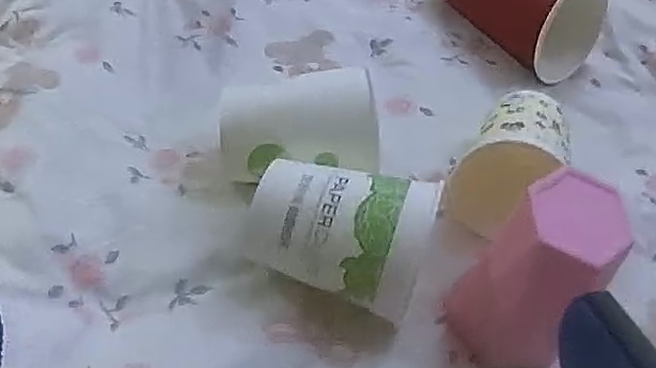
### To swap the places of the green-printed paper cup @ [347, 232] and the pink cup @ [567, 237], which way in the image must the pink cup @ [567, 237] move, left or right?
Left.

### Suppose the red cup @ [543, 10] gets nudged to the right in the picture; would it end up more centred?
No.

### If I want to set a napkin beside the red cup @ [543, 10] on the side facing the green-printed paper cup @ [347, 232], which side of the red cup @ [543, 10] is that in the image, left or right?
Left.

